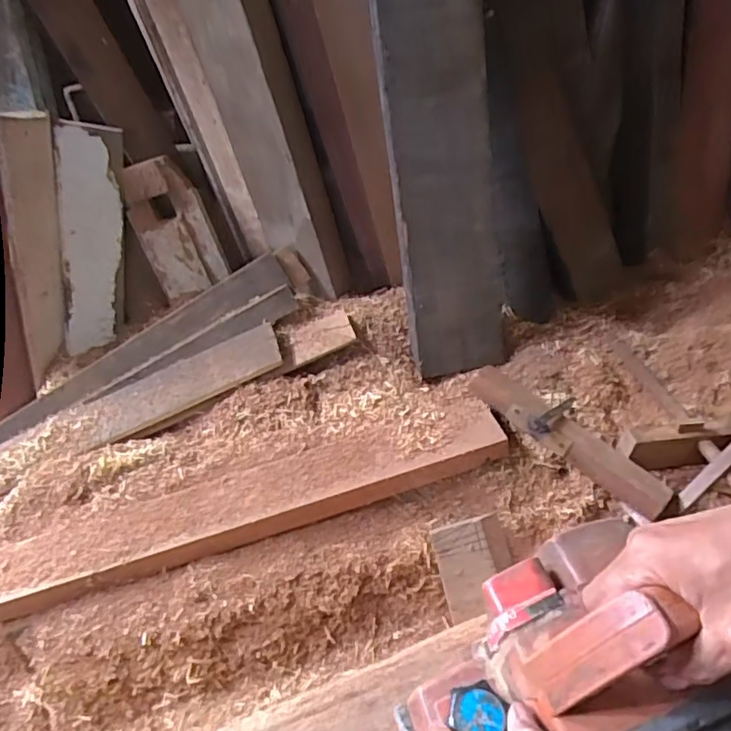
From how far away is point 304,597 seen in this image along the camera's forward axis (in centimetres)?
77.8

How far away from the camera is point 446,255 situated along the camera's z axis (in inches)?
37.29

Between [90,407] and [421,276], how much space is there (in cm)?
62.4

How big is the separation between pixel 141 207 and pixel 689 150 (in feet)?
3.889

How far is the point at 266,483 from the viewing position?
0.849 metres

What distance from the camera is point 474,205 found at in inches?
36.92

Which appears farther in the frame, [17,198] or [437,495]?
[17,198]

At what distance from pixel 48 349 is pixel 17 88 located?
45.4cm

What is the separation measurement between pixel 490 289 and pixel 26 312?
2.752 ft

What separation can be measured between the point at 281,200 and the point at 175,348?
322 millimetres

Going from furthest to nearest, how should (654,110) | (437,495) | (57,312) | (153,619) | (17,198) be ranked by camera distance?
1. (654,110)
2. (57,312)
3. (17,198)
4. (437,495)
5. (153,619)

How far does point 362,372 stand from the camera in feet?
3.366

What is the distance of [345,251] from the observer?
3.605ft

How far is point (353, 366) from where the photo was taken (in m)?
1.033

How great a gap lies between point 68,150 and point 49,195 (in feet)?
0.275

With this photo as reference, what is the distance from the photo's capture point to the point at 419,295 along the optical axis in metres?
0.959

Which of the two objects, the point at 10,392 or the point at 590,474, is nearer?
the point at 590,474

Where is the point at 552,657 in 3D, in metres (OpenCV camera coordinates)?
(0.113, 0.176, 0.353)

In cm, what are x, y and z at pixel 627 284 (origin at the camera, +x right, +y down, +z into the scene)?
(54.5, -16.7, 121.4)

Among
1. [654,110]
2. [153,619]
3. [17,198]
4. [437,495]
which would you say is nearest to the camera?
[153,619]

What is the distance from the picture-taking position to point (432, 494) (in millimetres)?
854

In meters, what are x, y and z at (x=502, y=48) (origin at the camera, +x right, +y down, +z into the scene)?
(0.236, -0.545, 1.004)

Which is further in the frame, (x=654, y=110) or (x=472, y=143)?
(x=654, y=110)
